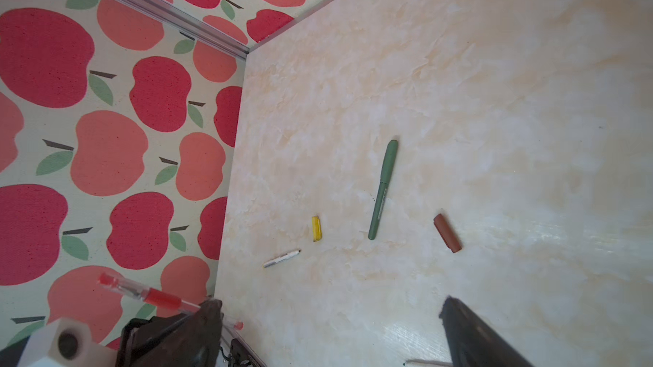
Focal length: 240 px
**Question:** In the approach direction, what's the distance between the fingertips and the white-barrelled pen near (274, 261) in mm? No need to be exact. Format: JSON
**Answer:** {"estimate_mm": 318}

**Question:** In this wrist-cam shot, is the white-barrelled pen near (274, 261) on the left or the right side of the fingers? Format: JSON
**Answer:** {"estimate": "left"}

